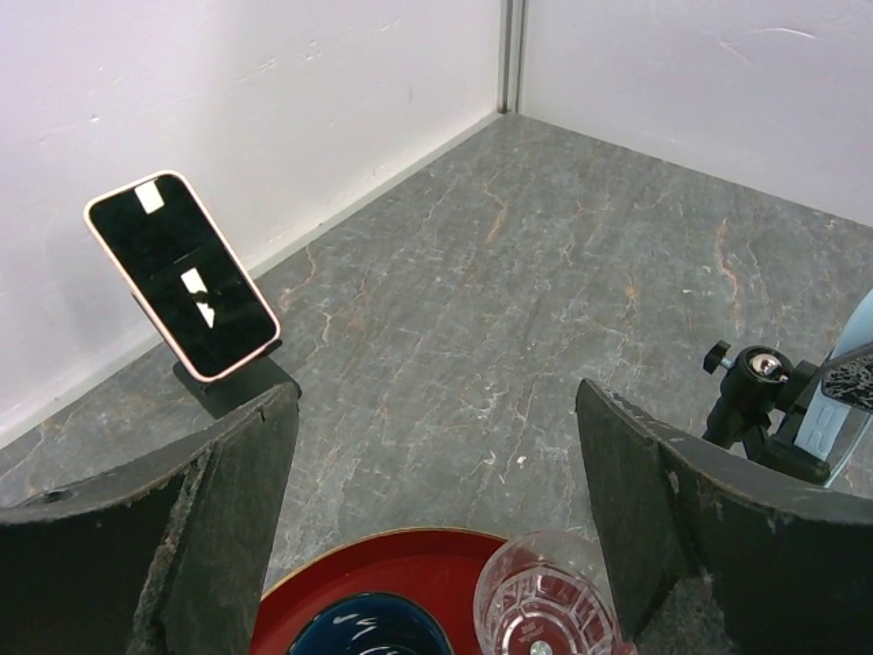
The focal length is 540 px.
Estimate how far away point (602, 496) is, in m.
0.127
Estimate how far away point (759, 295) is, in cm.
54.3
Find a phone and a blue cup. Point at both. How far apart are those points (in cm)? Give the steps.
Phone: at (153, 225), depth: about 38.3 cm
Blue cup: at (374, 624), depth: about 28.0 cm
Gap across the image: about 28.8 cm
Depth gap = 38.3 - 28.0 = 10.3 cm
Total distance = sqrt(gap across the image^2 + depth gap^2) = sqrt(28.8^2 + 10.3^2) = 30.6 cm
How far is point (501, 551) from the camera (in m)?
0.287
